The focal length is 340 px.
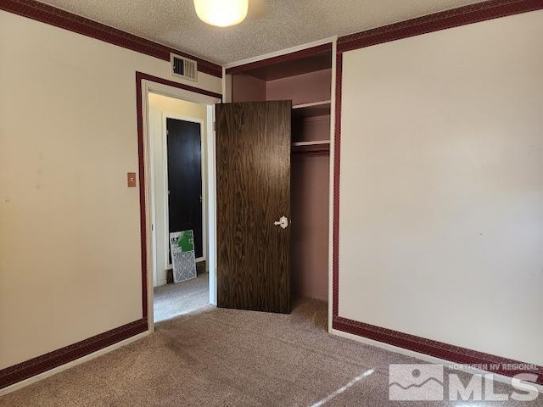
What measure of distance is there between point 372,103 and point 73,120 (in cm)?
222

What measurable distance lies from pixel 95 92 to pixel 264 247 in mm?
1947

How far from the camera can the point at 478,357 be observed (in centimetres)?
236

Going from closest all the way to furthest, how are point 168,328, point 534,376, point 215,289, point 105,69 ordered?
point 534,376
point 105,69
point 168,328
point 215,289

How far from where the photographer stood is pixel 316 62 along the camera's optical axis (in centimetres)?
331

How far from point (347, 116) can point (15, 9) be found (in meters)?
2.37

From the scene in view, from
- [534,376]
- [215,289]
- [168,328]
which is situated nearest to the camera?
[534,376]

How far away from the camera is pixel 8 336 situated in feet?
7.06

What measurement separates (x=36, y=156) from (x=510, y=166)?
3.09 m

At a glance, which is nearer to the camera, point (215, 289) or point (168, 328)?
point (168, 328)

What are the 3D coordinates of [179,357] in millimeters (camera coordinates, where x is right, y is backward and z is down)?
(-689, -2566, 1153)

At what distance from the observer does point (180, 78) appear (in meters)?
3.13

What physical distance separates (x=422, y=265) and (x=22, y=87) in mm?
2978

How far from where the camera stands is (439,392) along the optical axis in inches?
85.0

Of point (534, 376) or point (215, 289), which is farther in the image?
point (215, 289)

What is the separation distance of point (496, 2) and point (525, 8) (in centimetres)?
17

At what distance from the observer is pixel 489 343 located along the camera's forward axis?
2318 millimetres

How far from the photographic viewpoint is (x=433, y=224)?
2488 millimetres

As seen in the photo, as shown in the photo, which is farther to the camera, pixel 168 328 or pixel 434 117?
pixel 168 328

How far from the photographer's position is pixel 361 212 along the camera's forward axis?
279 cm

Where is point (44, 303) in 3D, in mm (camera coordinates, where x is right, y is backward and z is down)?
(-1529, -2311, 672)

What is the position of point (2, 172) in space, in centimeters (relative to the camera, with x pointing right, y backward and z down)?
(-165, -211, -19)

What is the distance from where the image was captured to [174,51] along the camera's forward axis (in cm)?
305
